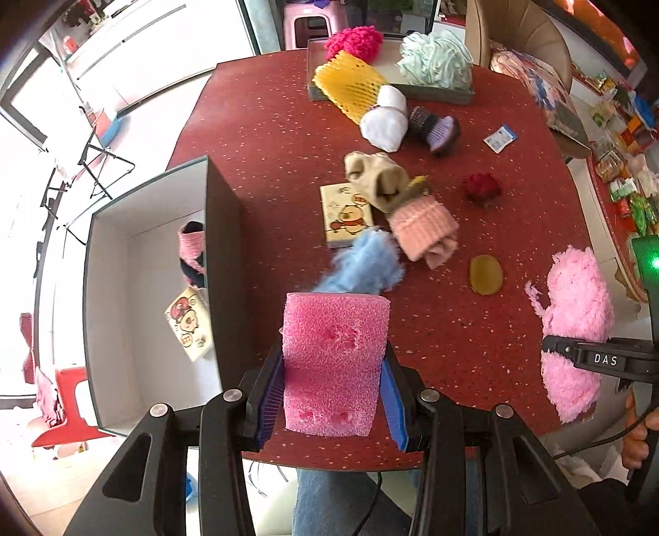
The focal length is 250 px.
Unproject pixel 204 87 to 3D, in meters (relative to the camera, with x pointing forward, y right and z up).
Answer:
(0.352, -0.258, 0.391)

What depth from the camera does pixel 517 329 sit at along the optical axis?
24.0cm

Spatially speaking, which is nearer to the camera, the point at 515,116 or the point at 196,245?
the point at 196,245

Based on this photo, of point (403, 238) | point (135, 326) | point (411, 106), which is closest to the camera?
point (403, 238)

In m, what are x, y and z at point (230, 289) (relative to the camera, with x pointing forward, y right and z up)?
(0.221, -0.094, -0.007)

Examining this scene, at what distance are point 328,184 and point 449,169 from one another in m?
0.162

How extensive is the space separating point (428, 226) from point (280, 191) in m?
0.179

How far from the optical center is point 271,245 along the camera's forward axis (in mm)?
276

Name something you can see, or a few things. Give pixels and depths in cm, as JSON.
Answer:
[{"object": "rolled pink knit", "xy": [424, 231], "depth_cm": 20.5}, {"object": "pink sponge", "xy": [335, 366], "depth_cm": 10.3}, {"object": "grey box", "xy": [222, 263], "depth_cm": 21.2}, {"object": "beige sock", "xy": [375, 179], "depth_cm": 21.3}]

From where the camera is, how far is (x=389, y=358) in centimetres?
9.9

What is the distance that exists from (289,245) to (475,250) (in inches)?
8.46

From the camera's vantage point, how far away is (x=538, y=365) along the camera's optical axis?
9.01 inches

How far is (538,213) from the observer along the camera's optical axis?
0.268m

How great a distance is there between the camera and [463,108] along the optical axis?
1.006 feet

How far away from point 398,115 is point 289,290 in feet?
0.792

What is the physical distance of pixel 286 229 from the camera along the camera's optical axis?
10.97 inches

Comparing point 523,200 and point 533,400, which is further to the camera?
point 523,200

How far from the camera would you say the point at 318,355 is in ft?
0.339
